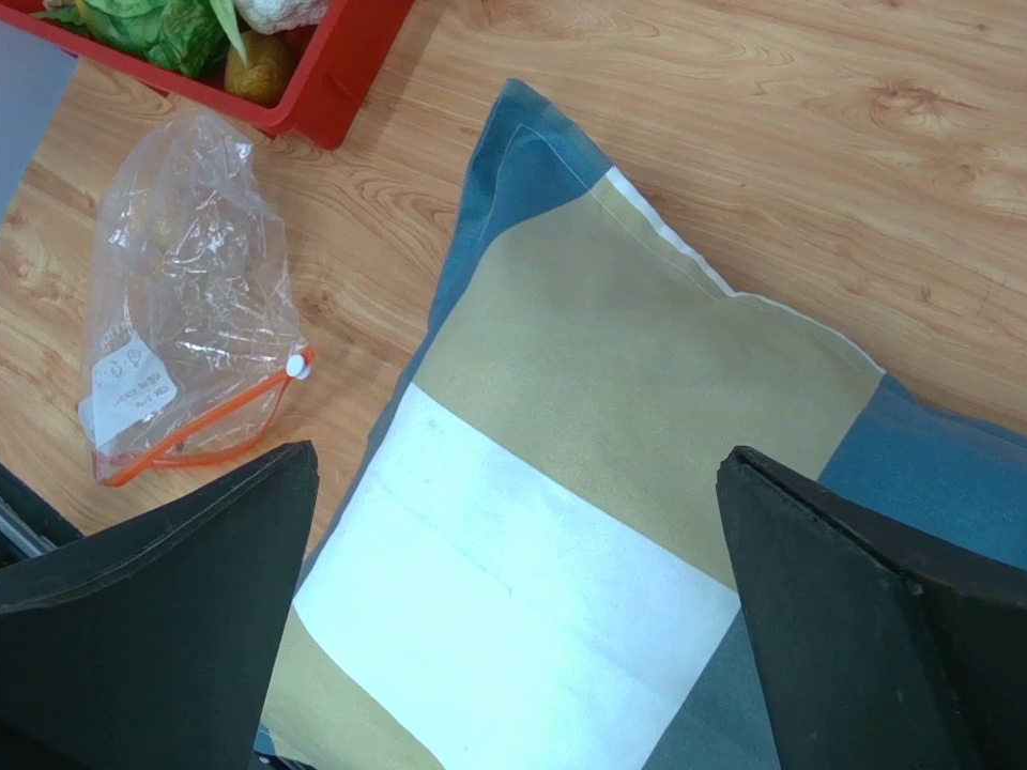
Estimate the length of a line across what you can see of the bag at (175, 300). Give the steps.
Physical span ~ 25.2 cm
Edge pixels: (139, 143), (213, 462)
Span in pixels = sqrt((213 - 139)**2 + (462 - 143)**2) = 327 px
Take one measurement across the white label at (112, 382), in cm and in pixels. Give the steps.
Physical span ~ 5.5 cm
Edge pixels: (97, 362), (141, 420)
Span in pixels = sqrt((141 - 97)**2 + (420 - 362)**2) = 73 px
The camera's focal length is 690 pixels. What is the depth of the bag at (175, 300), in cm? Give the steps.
Depth = focal length * physical span / span in pixels = 690 * 25.2 / 327 = 53.2 cm
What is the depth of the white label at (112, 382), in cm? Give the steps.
Depth = focal length * physical span / span in pixels = 690 * 5.5 / 73 = 52.0 cm
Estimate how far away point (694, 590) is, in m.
0.264
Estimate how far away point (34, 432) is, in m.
0.635
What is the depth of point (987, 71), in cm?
40.7
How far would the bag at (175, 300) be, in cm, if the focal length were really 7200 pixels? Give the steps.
Depth = focal length * physical span / span in pixels = 7200 * 25.2 / 327 = 554.9 cm
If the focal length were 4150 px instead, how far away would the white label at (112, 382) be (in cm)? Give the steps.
Depth = focal length * physical span / span in pixels = 4150 * 5.5 / 73 = 312.7 cm
